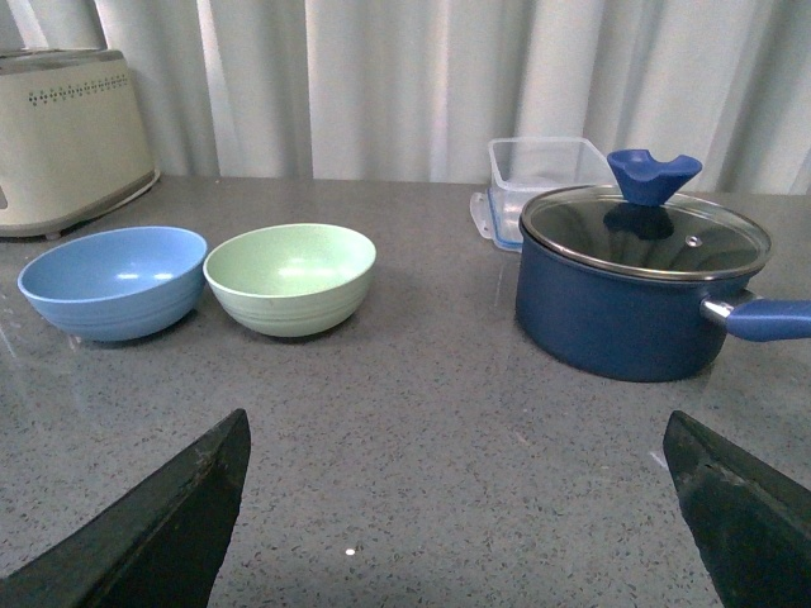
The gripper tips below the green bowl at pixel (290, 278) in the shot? Yes.
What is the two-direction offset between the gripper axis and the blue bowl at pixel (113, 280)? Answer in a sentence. In the gripper's own frame, pointing the fingers straight at the blue bowl at pixel (113, 280) calls for a shift of 265 mm to the left and 127 mm down.
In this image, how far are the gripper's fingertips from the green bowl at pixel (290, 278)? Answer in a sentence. Measured at the fingertips, my distance to the green bowl at pixel (290, 278) is 377 mm.
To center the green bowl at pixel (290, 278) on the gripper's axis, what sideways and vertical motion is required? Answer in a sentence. In the tool frame, pointing the fingers straight at the green bowl at pixel (290, 278) calls for a shift of 113 mm to the left and 134 mm down.
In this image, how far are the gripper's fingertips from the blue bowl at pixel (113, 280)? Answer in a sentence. Measured at the fingertips, my distance to the blue bowl at pixel (113, 280) is 432 mm.
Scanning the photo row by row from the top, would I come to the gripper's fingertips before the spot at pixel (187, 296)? No.
